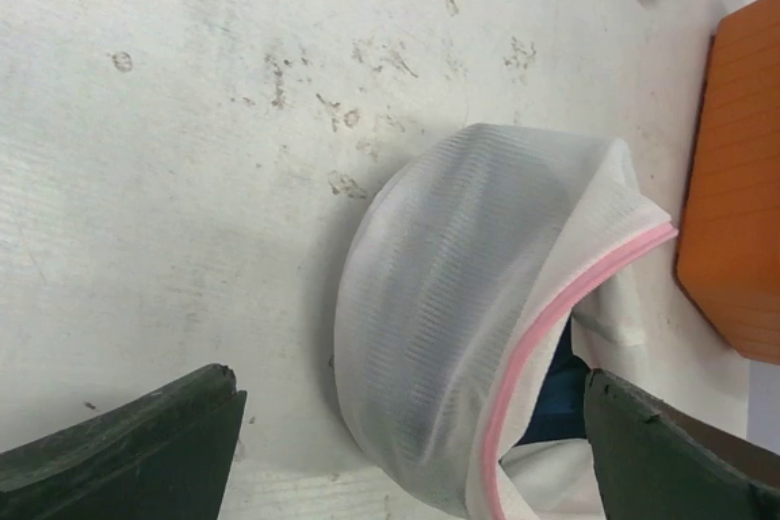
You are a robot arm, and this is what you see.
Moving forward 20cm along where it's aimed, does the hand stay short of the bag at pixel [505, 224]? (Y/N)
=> N
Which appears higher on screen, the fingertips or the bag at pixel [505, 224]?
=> the bag at pixel [505, 224]
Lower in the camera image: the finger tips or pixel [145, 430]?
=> pixel [145, 430]
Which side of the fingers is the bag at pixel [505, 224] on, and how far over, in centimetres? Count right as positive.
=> +3.4
